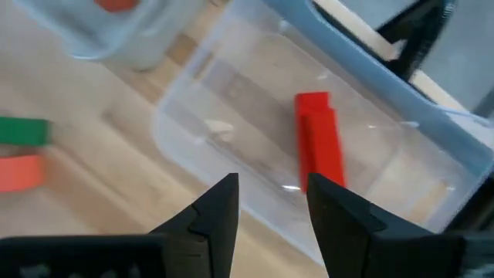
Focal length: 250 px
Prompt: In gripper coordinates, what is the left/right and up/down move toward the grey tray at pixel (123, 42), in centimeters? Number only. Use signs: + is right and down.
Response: [-9.1, -5.8]

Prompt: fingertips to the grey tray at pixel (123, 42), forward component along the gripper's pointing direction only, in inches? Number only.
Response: 2.8

